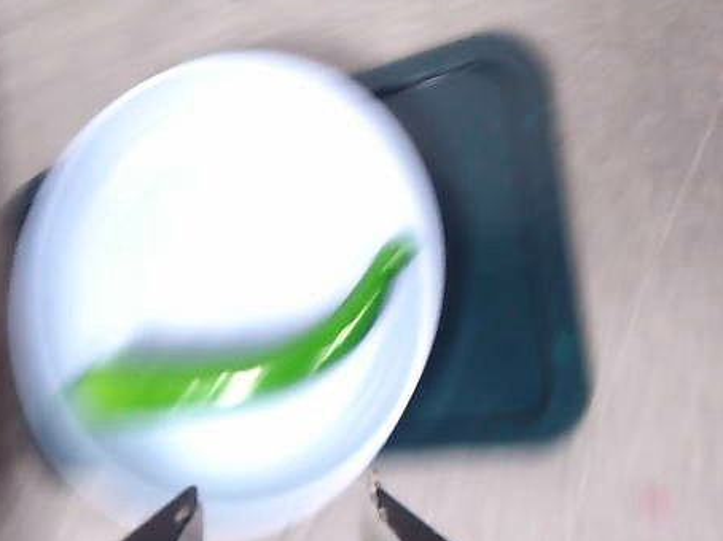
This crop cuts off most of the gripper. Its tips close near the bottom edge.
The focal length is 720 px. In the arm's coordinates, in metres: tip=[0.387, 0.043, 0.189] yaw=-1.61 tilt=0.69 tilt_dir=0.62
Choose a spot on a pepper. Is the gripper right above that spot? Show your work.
Pepper: pixel (238, 369)
Where the gripper would land: (484, 508)
Error right in the picture ≈ -0.088 m
Error up in the picture ≈ 0.053 m
Picture right, in the arm's axes = (cos(yaw), sin(yaw)) = (cos(-1.61), sin(-1.61)) = (-0.039, -0.999)
Picture up, in the arm's axes = (-sin(yaw), cos(yaw)) = (0.999, -0.039)
Move = error right * picture right + error up * picture up = -0.088 * (-0.039, -0.999) + 0.053 * (0.999, -0.039) = (0.056, 0.086) m
Target = tip + move = (0.387, 0.043) + (0.056, 0.086) = (0.443, 0.129) m
Length of the move = sqrt(0.056^2 + 0.086^2) = 0.103 m
Lined up (within 0.02 m)? 0.103 >= 0.02, so no
